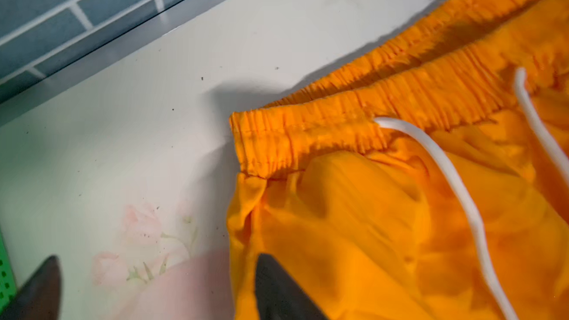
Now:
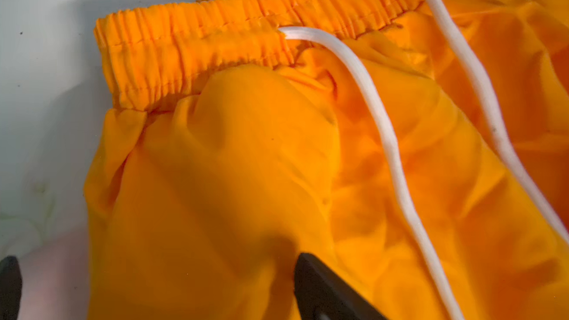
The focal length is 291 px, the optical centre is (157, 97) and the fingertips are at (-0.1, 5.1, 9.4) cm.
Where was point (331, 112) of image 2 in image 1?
[420, 190]
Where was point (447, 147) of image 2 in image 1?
[533, 236]
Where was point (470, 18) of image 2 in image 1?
out of view
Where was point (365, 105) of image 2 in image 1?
[451, 190]
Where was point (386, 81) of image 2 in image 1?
[472, 174]
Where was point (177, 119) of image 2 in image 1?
[289, 187]
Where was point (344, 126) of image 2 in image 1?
[436, 202]
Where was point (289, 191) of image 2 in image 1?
[376, 247]
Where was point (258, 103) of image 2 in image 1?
[348, 181]
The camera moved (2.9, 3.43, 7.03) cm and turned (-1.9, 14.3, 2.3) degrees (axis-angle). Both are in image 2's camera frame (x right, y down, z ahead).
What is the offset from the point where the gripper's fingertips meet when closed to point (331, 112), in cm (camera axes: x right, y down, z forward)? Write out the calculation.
In image 1: (420, 190)
Lens distortion: small, but non-square pixels can throw off triangulation
Estimated depth ≈ 13.3 cm
Right of the camera = (x - centre x) × depth / focal length = (331 - 157) × 13.3 / 291 = 8.0 cm
Down from the camera = (y - centre y) × depth / focal length = (112 - 97) × 13.3 / 291 = 0.7 cm
From the fingertips = (right, down, depth) - fingertips = (8.0, 0.7, 13.3) - (-0.1, 5.1, 9.4) = (8.1, -4.4, 3.9) cm
Between the fingers? no
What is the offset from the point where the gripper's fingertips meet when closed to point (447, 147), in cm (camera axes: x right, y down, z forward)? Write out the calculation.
In image 1: (533, 236)
Lens distortion: small
Corrected for the turn = (533, 236) rotated by (1.9, -14.3, -2.3) degrees = (385, 185)
Parallax in x = 385 - 447 = -62 px
Pixels from centre = 385 - 157 = 228 px
Depth = (focal length × move right - pixels from centre × move ahead) / parallax = (291 × 2.9 - 228 × 7.03) / (-62) = (843.9 - 1602.84) / (-62) = -758.94 / (-62) = 12.2 cm
Right of the camera ≈ 12.2 cm
Down from the camera ≈ 1.9 cm
From the fingertips = (right, down, depth) - fingertips = (12.2, 1.9, 12.2) - (-0.1, 5.1, 9.4) = (12.3, -3.2, 2.8) cm
Between the fingers? no
